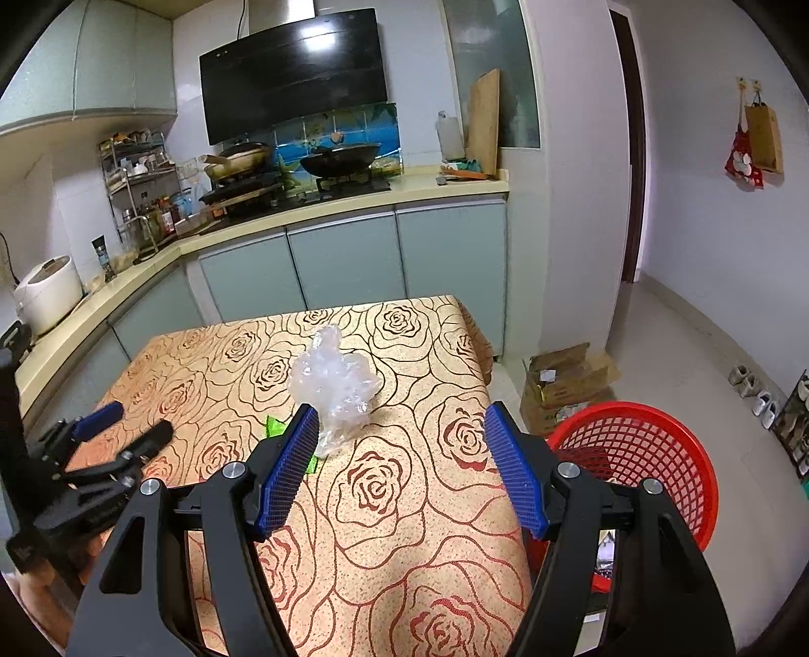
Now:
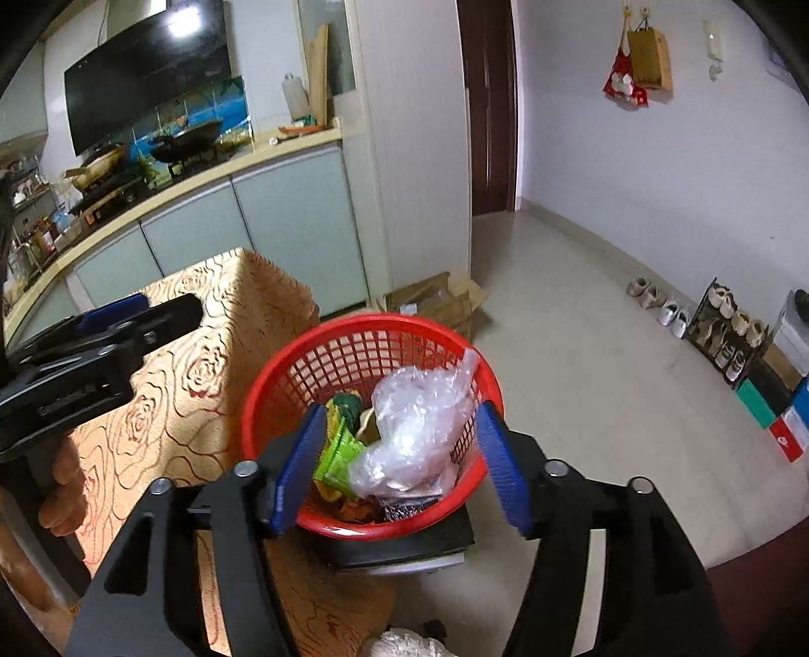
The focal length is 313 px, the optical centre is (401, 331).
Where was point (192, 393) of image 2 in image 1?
[461, 463]
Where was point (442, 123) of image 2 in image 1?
[609, 197]
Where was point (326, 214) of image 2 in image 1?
[481, 265]
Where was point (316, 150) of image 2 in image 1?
[482, 199]
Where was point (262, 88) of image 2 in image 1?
[415, 121]
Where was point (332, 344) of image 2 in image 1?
[589, 425]
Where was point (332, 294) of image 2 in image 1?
hidden
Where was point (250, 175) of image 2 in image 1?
[414, 210]
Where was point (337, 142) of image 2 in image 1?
[503, 195]
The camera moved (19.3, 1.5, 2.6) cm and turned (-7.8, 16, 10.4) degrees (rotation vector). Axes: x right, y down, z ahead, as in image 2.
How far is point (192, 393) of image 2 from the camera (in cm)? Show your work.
In image 1: (461, 463)
Lens distortion: too large to triangulate
Depth ≈ 24.1 cm
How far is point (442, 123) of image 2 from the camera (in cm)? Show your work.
In image 1: (609, 197)
Lens distortion: too large to triangulate
Depth ≈ 72.4 cm
